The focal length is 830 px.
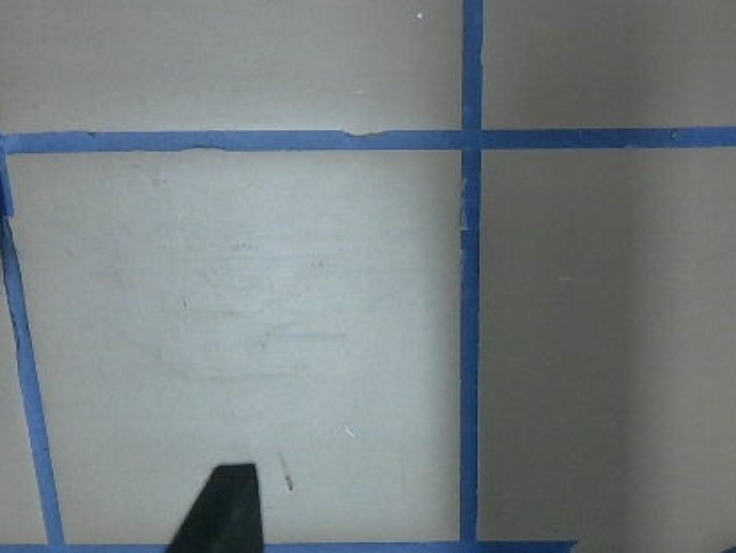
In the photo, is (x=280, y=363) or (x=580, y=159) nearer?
(x=580, y=159)

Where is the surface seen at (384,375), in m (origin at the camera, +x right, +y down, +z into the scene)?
(0.009, 0.054, 0.457)

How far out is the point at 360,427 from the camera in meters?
0.468

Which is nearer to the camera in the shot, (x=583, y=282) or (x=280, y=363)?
(x=583, y=282)

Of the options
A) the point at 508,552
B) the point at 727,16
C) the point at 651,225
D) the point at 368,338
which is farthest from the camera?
the point at 508,552

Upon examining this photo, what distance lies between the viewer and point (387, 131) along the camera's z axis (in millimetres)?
417

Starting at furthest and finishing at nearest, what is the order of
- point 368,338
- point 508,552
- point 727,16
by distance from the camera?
1. point 508,552
2. point 368,338
3. point 727,16

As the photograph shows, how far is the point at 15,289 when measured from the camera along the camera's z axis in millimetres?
460

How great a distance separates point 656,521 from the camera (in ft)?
1.546

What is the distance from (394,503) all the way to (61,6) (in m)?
0.313

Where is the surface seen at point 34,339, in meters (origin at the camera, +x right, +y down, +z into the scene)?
(-0.178, 0.034, 0.467)

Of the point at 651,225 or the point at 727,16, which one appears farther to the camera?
the point at 651,225

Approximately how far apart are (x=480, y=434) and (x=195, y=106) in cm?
23.1

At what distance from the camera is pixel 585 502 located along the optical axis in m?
0.471

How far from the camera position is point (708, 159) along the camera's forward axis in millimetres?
406

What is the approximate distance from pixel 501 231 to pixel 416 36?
0.347 ft

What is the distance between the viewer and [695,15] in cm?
38.6

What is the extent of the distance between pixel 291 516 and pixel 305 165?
20.6 cm

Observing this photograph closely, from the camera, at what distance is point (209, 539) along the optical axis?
11.9cm

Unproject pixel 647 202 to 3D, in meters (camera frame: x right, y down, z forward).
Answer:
(0.143, -0.038, 0.416)

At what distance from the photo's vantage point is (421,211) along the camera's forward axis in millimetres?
428

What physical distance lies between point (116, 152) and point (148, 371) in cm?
12.0

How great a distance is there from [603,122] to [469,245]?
3.60 inches
